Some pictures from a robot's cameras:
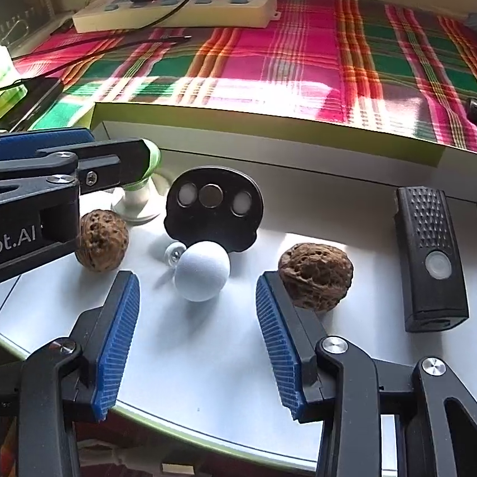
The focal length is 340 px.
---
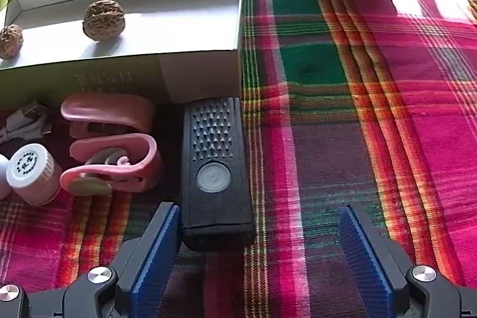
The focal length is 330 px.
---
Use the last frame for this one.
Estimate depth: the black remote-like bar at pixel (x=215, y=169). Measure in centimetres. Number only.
12.4
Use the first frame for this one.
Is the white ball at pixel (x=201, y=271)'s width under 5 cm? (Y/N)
Y.
